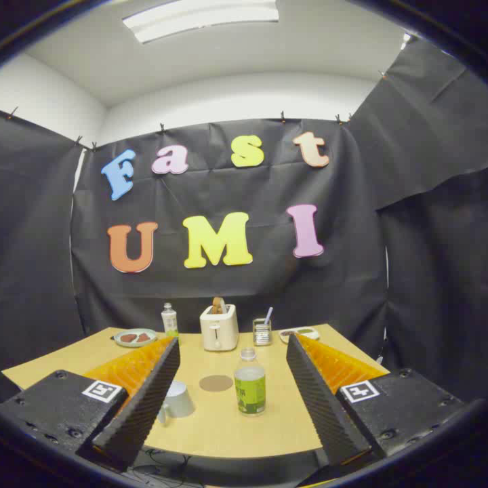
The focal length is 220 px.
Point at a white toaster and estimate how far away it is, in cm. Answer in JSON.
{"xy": [219, 327], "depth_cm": 73.2}
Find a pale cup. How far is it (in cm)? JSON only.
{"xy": [178, 399], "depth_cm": 32.9}
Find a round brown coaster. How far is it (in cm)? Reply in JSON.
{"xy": [215, 383], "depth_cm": 49.3}
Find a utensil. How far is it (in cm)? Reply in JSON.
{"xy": [269, 314], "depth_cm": 86.1}
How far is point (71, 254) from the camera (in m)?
1.04
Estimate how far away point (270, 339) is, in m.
0.78
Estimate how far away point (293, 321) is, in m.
1.02
